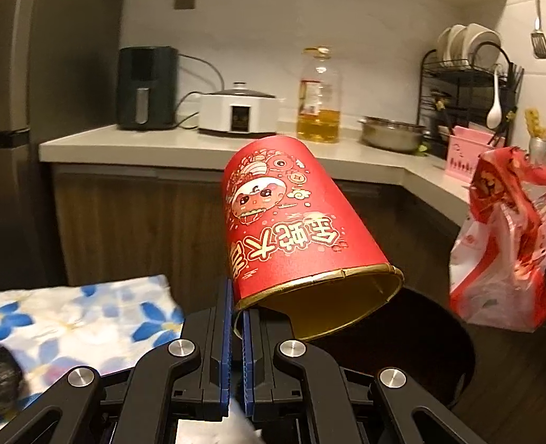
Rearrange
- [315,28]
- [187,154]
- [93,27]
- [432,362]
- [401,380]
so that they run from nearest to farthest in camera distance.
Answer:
[401,380] → [432,362] → [187,154] → [93,27] → [315,28]

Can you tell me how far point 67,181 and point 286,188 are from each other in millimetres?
843

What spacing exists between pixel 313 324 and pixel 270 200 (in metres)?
0.065

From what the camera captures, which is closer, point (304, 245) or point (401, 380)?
point (401, 380)

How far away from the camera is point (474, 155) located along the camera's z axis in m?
0.706

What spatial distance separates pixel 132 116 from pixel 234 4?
2.068ft

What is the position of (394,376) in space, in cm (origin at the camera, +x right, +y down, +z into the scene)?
(3.1, 3.8, 6.9)

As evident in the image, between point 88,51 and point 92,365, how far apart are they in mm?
1016

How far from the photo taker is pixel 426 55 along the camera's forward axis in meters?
1.186

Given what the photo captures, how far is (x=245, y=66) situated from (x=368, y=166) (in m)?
0.711

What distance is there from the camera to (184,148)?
73.4 centimetres

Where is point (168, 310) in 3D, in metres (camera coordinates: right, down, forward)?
(-0.144, 0.126, 0.424)

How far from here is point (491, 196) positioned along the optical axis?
182 millimetres

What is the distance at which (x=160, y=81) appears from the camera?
3.229 feet

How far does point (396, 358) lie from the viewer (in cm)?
39.7

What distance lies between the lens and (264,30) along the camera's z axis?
113.1cm

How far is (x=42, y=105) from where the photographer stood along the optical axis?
0.665 metres

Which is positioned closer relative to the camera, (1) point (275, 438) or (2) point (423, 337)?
(1) point (275, 438)

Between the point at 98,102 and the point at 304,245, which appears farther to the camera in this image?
the point at 98,102

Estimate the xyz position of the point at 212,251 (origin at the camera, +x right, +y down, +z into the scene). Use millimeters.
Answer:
(-160, 79, 849)

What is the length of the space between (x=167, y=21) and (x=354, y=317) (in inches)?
53.02

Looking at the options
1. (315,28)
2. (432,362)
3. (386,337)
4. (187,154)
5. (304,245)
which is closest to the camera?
(304,245)

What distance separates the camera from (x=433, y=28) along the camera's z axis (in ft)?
3.772
